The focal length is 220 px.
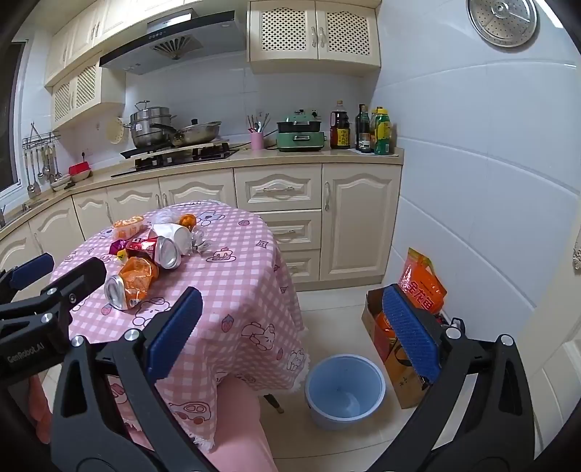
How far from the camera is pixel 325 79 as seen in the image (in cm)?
130.4

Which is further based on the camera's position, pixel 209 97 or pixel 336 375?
pixel 209 97

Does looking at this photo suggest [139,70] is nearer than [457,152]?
No

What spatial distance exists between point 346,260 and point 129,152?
1440 mm

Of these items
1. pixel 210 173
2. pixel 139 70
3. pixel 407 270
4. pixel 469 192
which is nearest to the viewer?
pixel 469 192

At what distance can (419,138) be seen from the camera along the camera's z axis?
0.817 metres

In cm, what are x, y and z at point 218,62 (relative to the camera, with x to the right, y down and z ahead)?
(-51.4, -112.1, 121.0)

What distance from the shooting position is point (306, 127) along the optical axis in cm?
102.9

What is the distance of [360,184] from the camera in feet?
3.418

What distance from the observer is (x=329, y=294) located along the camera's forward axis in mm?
1278

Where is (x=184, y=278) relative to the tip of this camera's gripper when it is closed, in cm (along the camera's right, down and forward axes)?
(-17.6, 5.3, 19.8)

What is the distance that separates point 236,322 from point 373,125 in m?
1.098

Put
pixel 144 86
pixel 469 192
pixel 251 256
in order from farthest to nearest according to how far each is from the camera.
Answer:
pixel 144 86
pixel 469 192
pixel 251 256

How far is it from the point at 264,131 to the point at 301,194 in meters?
0.631

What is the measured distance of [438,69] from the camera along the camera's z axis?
22.15 inches

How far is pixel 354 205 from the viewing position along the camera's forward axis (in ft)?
3.562

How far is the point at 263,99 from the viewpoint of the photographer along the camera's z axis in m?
1.342

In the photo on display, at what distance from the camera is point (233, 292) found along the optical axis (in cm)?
30.1

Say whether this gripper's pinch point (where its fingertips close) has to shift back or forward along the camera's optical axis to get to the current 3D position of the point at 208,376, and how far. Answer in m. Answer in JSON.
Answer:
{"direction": "forward", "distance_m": 0.108}

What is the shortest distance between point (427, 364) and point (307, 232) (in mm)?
1073

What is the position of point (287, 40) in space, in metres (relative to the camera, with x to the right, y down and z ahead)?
(-0.028, -1.009, 0.936)

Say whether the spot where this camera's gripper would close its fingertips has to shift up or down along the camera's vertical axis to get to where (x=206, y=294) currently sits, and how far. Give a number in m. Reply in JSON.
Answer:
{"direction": "down", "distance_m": 0.065}

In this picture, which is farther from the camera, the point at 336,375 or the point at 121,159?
the point at 121,159

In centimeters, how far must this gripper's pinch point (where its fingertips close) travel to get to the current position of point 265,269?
23.6

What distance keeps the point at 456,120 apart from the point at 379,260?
0.888 metres

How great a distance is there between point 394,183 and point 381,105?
0.501 m

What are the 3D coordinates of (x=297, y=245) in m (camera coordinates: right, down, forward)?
(0.028, 0.116, 1.164)
